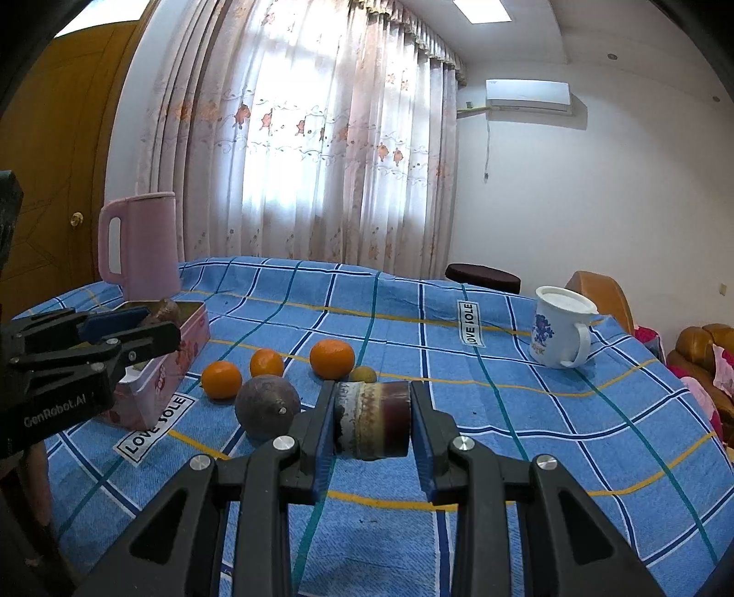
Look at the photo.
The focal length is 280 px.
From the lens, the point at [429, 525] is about 5.3 inches away.
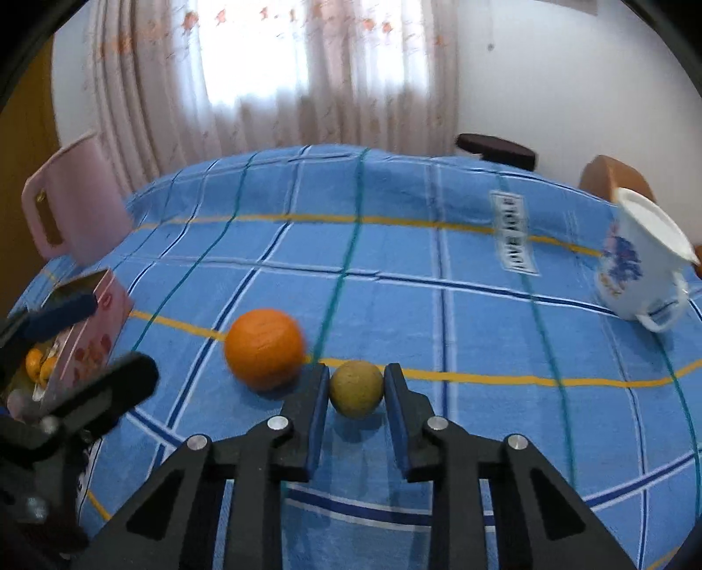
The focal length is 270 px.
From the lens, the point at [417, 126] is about 62.6 inches away.
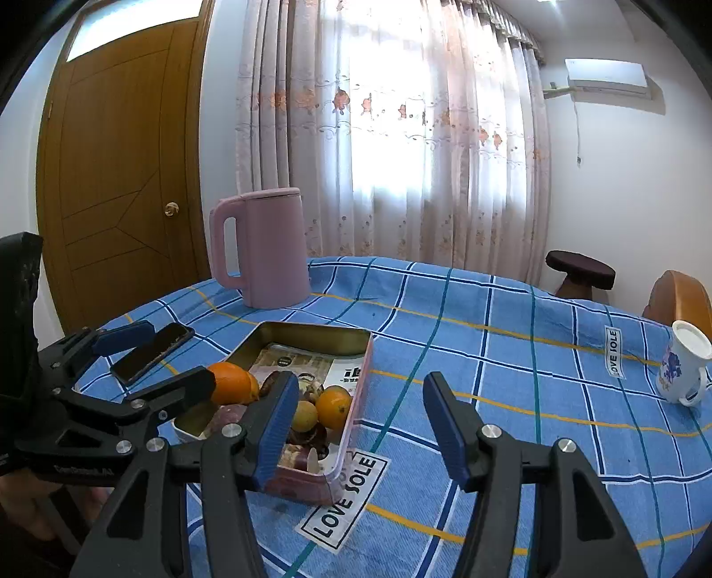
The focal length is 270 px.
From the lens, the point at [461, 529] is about 5.5 inches away.
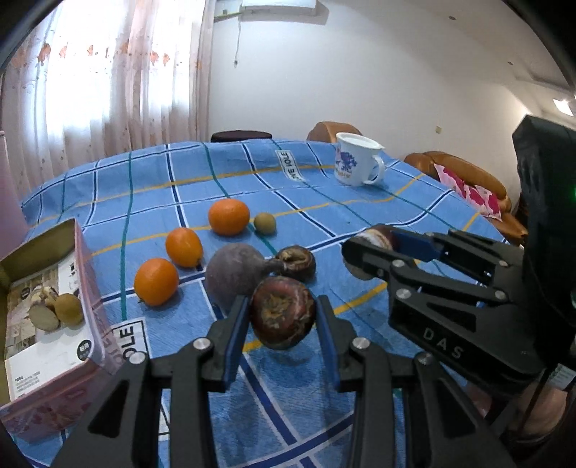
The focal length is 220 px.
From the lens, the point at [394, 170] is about 17.5 inches away.
